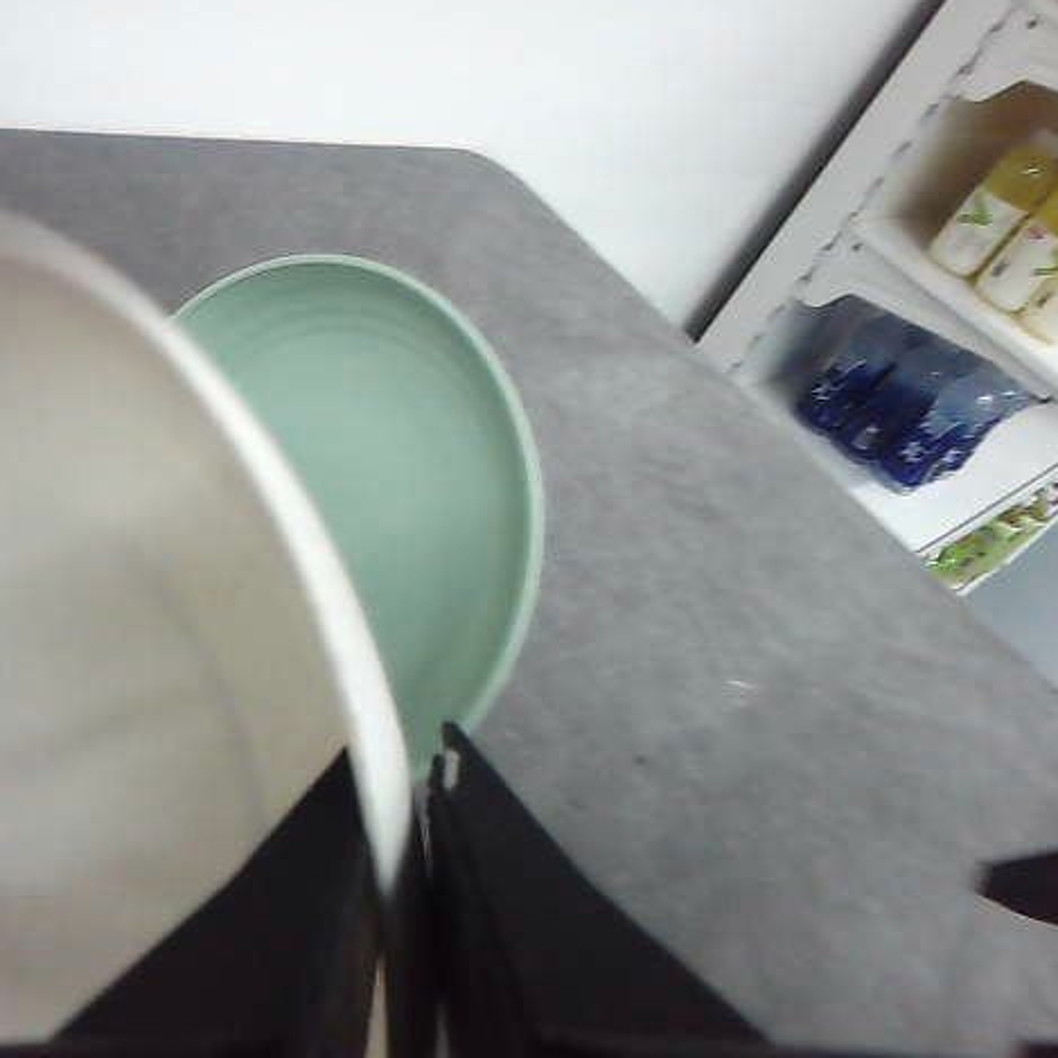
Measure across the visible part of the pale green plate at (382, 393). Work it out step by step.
Physical span ≈ 16.0 cm
Edge pixels: (296, 257), (509, 665)
Apparent span = sqrt((509 - 296)^2 + (665 - 257)^2) = 460 px
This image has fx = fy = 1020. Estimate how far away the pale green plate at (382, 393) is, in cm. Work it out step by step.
Distance from the camera = focal length * physical span / apparent span = 1020 * 16.0 / 460 = 35.5 cm
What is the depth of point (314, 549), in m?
0.142
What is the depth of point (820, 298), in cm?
139.8
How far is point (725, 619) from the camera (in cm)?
61.3
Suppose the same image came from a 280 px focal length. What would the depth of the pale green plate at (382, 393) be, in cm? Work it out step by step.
Distance from the camera = focal length * physical span / apparent span = 280 * 16.0 / 460 = 9.7 cm
